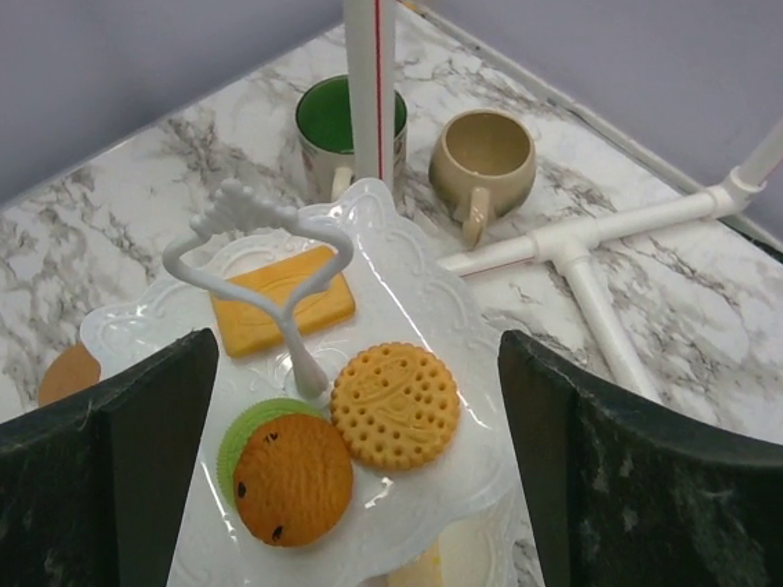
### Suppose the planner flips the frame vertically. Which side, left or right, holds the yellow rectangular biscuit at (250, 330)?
left

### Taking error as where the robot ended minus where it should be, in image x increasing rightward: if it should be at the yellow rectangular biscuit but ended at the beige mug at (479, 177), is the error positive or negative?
positive

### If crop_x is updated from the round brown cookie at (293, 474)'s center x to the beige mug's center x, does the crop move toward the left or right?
right

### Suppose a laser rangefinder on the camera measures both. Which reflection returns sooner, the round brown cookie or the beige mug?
the round brown cookie

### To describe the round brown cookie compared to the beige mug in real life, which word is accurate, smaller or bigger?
smaller

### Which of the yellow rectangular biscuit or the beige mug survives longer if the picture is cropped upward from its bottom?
the beige mug

